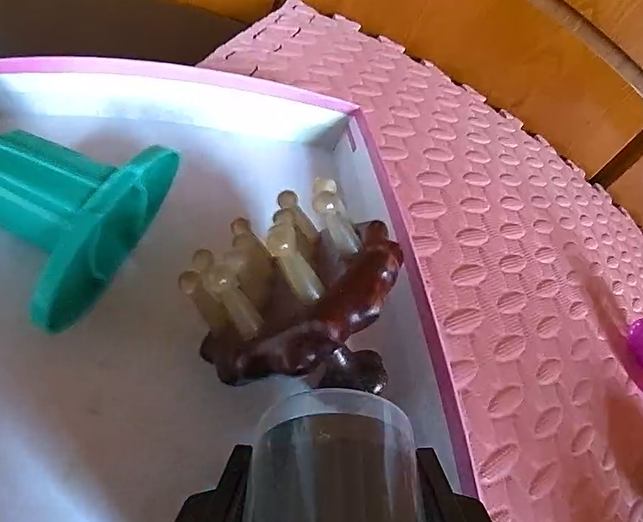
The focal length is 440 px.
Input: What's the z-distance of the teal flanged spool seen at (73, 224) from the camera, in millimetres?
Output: About 105 millimetres.
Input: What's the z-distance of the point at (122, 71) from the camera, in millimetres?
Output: About 167 millimetres.
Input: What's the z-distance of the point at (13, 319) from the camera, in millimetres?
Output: About 115 millimetres.
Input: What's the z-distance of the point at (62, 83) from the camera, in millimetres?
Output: About 160 millimetres.
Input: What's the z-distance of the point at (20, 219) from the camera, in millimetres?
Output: About 116 millimetres.
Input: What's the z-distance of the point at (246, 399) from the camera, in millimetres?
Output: About 131 millimetres.
